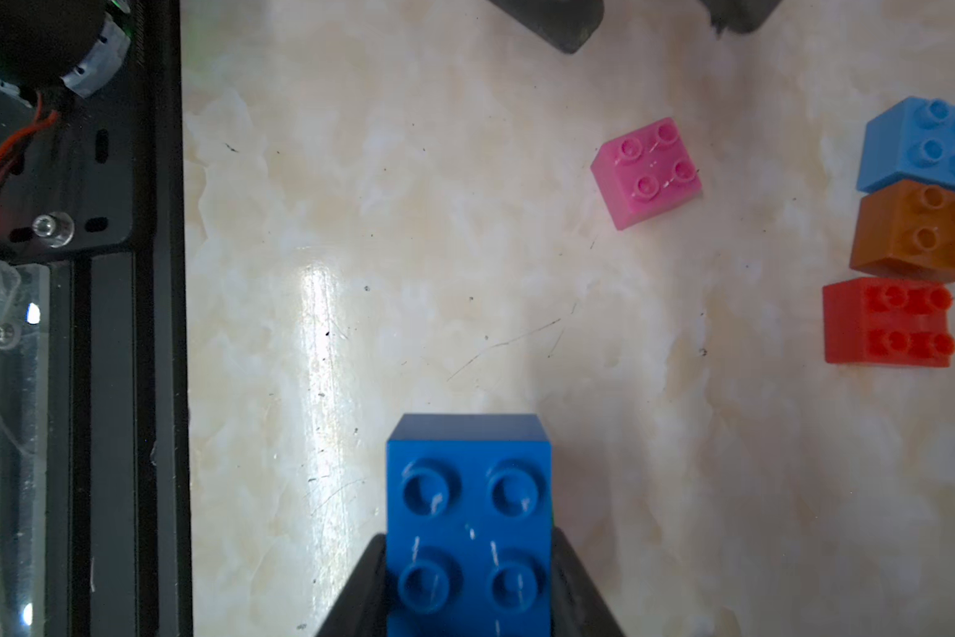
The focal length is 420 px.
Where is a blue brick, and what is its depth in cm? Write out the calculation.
Position in the image: (465, 465)
Edge pixels: (386, 557), (549, 557)
Span in pixels = 549 - 386 = 163 px
Actual span ~ 3.1 cm
Depth = focal length * actual span / span in pixels = 420 * 3.1 / 163 = 8.0 cm
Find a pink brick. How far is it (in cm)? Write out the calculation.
Position in the image: (642, 167)
Edge pixels: (628, 133), (662, 213)
Span in pixels = sqrt((662 - 628)**2 + (213 - 133)**2) = 87 px
Actual span ~ 3.5 cm
Depth = focal length * actual span / span in pixels = 420 * 3.5 / 87 = 16.9 cm
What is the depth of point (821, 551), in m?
0.172
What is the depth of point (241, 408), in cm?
18.6
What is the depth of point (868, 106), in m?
0.195
